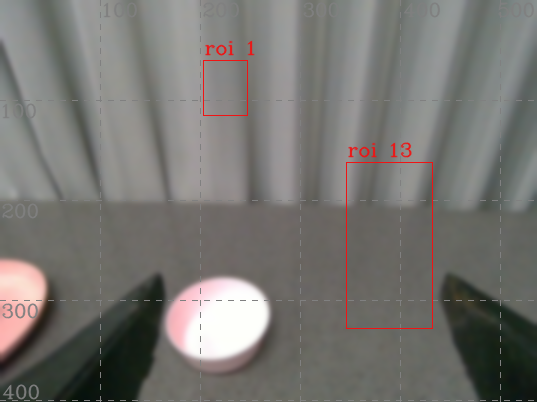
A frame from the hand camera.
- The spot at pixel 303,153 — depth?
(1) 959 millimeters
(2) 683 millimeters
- 2
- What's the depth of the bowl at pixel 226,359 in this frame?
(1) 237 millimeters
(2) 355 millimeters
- 2
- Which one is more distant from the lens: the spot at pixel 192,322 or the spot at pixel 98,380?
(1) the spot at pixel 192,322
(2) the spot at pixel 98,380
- 1
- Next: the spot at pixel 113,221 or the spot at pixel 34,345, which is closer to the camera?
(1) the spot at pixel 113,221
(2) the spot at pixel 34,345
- 2
